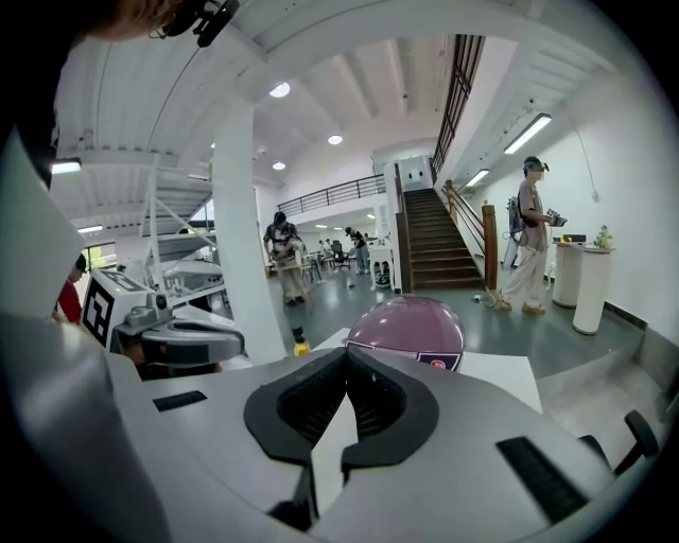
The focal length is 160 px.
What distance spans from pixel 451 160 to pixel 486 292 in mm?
2860

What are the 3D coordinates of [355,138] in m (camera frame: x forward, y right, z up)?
(5.865, 0.339, 5.782)

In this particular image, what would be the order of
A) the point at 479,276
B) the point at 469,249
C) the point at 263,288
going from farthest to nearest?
the point at 469,249 > the point at 479,276 > the point at 263,288

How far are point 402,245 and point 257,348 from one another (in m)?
2.31

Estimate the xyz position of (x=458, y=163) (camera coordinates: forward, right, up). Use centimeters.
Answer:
(253.8, 227.4, 218.1)

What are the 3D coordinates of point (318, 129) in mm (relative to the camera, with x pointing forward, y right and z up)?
(5450, -1247, 5940)

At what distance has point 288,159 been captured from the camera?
6.94m

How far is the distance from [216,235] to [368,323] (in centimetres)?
124.8

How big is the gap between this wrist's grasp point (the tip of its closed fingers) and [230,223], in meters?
1.22

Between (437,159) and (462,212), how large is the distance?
7.517 feet

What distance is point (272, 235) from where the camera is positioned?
7.826ft

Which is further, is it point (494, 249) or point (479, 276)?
point (479, 276)

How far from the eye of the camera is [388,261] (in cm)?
272.8

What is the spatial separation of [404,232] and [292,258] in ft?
5.92

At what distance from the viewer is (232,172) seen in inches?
35.63

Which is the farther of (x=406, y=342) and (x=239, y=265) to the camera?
(x=239, y=265)

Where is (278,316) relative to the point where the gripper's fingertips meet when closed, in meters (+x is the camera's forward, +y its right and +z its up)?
(2.298, -1.117, -0.705)

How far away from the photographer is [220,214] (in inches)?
36.69

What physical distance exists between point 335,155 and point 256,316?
25.089ft

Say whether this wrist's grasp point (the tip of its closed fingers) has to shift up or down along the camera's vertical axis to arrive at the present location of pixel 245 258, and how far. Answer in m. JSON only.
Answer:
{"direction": "up", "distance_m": 0.136}

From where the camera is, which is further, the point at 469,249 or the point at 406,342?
the point at 469,249

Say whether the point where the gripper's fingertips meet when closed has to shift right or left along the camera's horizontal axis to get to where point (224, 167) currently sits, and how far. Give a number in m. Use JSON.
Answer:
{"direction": "left", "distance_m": 0.880}

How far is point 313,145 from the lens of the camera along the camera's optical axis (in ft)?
21.19

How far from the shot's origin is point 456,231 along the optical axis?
10.440 feet

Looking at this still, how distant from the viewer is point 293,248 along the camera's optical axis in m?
2.39

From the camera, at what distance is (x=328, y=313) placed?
91.63 inches

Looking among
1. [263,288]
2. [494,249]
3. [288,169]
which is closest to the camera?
[263,288]
